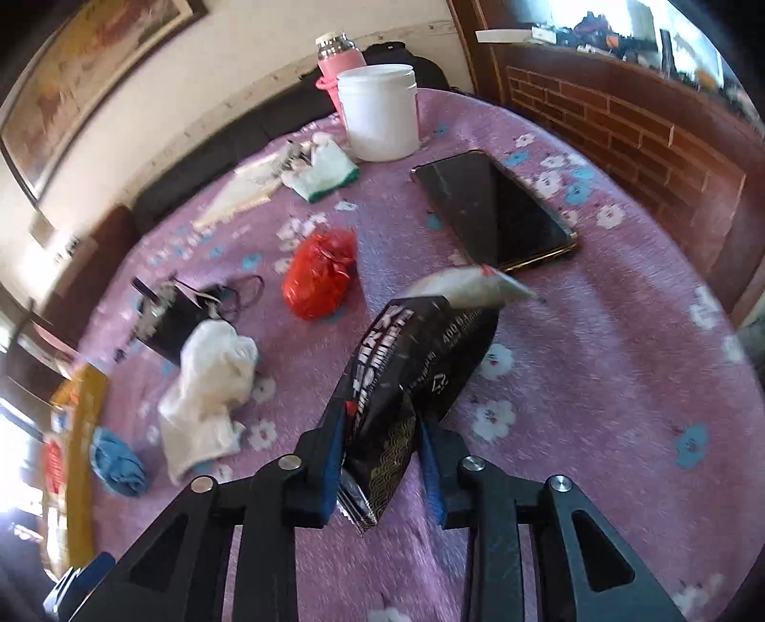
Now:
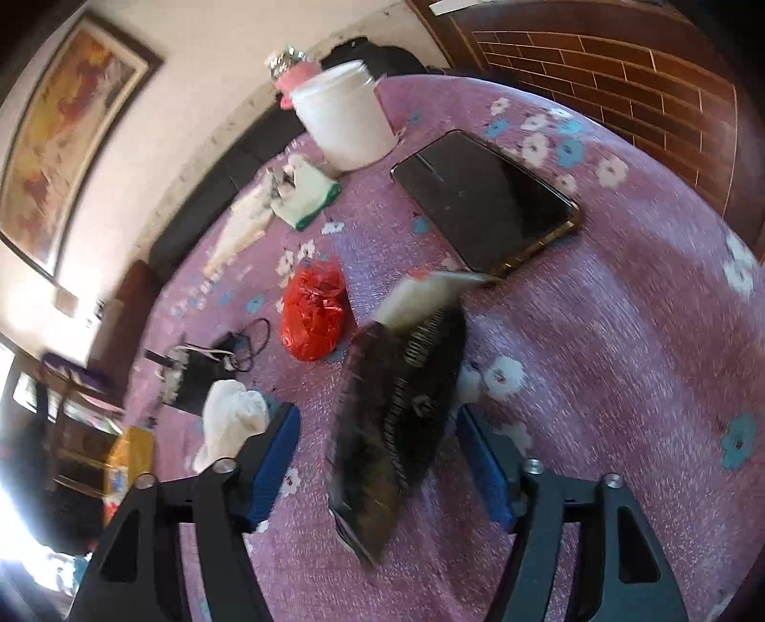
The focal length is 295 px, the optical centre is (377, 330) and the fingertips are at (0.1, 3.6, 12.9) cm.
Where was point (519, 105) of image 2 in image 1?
[542, 144]
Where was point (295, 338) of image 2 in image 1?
[302, 291]
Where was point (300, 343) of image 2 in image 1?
[305, 297]
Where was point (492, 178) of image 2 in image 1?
[505, 197]
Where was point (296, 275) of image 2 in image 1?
[309, 238]
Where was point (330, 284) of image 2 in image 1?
[343, 252]
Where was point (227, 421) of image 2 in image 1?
[213, 360]
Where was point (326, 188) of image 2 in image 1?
[347, 170]
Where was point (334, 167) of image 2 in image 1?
[356, 154]
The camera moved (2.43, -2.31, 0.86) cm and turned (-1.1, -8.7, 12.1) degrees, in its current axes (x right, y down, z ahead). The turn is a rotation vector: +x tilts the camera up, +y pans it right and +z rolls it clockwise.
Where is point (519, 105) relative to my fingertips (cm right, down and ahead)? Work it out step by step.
In image 1: (542, 144)
Lens distortion: too large to triangulate
Depth by eye ≈ 15.7 cm
Right of the camera ≈ 10.8 cm
Down from the camera ≈ -17.2 cm
Offset = (right, down, depth) - fingertips = (10.8, -17.2, 15.7) - (0.1, 3.6, 12.9) = (10.7, -20.8, 2.8) cm
Between the fingers? no
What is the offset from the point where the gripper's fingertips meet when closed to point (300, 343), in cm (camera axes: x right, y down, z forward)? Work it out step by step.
In image 1: (305, 297)
Lens distortion: small
Corrected for the turn = (305, 297) rotated by (1.1, 8.7, -12.1) degrees = (345, 303)
Shift in x = 345 - 300 = 45 px
Pixels from centre = 345 - 377 = -32 px
Depth = (focal length * move right - pixels from centre * move ahead) / shift = (295 * 2.43 - (-32) * 0.86) / 45 = (716.85 - (-27.52)) / 45 = 744.37 / 45 = 16.5 cm
Right of the camera ≈ -4.5 cm
Down from the camera ≈ 0.8 cm
Offset = (right, down, depth) - fingertips = (-4.5, 0.8, 16.5) - (0.1, 3.6, 12.9) = (-4.6, -2.8, 3.6) cm
Between the fingers? no
